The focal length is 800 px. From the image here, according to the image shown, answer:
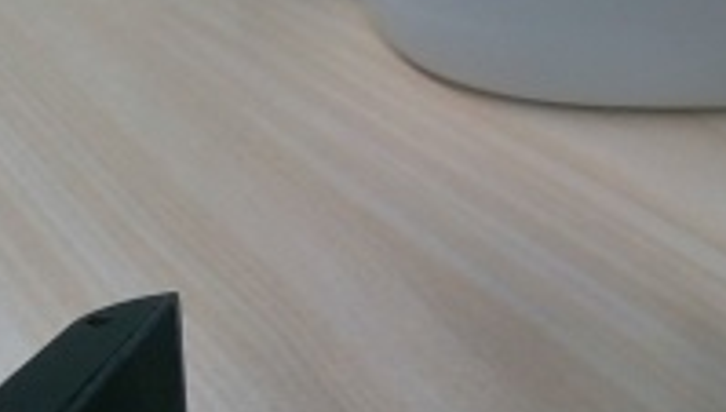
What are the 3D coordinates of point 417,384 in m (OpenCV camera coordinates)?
(0.010, 0.032, 0.140)

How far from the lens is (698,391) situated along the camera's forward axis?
0.424 feet

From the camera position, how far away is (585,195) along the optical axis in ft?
0.516

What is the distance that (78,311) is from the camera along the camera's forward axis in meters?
0.161

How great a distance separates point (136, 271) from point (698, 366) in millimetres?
110

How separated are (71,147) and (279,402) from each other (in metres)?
0.087

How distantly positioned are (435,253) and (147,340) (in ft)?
0.268

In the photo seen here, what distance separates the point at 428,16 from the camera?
168 millimetres

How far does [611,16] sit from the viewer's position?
0.495 ft

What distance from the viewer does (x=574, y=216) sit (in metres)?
0.155

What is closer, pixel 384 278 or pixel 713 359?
pixel 713 359

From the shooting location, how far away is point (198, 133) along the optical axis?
7.33 inches

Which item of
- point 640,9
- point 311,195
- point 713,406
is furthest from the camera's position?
point 311,195

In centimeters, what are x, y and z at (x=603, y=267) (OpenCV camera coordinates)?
(4.5, 1.2, 14.7)

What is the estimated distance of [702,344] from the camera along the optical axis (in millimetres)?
134

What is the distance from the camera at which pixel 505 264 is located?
15.1cm

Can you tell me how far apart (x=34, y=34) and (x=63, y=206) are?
6.2 cm

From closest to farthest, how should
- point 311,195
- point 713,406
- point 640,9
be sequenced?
point 713,406
point 640,9
point 311,195

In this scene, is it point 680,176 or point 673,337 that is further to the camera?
point 680,176

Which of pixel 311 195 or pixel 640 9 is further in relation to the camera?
pixel 311 195

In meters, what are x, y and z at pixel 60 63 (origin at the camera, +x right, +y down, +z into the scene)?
(-0.076, -0.036, 0.210)

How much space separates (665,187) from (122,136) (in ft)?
0.399

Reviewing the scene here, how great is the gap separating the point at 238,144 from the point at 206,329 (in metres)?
0.047
